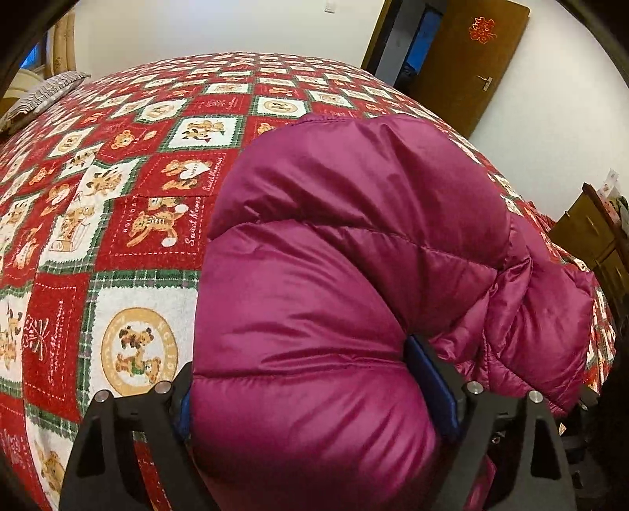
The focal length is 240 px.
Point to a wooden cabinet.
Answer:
(590, 236)

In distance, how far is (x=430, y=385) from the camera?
3.09 inches

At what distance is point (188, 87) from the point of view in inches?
12.75

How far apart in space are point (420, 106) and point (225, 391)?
0.842 metres

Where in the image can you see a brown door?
(464,67)

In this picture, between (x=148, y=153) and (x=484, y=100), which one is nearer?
(x=148, y=153)

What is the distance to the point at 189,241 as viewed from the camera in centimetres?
13.2

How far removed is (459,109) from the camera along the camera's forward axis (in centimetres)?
159.7

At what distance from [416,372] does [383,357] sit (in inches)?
0.68

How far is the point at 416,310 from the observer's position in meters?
0.110

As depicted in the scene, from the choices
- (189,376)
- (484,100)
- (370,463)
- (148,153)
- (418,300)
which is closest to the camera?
(370,463)

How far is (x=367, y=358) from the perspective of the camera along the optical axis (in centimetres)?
8.4

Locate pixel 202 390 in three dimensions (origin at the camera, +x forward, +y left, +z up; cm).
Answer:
(6.9, 3.9, -4.1)

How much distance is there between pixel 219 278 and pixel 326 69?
2.864ft

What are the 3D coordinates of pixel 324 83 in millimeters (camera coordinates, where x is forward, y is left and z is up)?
(463, -20, 456)

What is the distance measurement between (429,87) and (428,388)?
2.885 m

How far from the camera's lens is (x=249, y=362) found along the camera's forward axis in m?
0.072

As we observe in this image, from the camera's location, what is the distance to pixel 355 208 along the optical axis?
9.8 centimetres

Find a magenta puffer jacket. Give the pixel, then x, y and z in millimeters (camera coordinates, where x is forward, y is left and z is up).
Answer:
(354, 220), at (98, -16, 21)

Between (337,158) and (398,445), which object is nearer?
(398,445)
